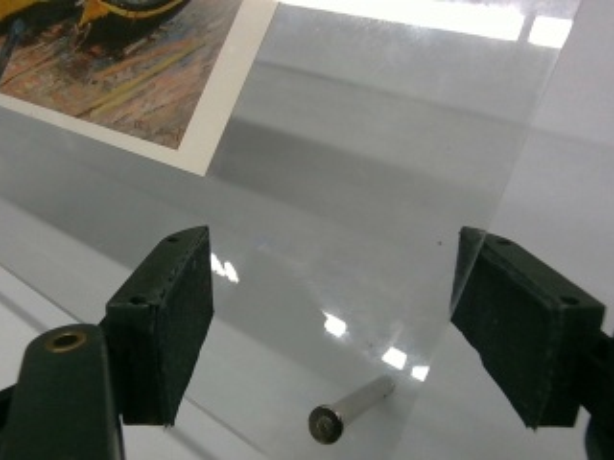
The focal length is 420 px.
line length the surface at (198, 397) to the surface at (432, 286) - 10.0 cm.
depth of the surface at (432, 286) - 16.9 cm.
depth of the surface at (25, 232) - 21.2 cm.
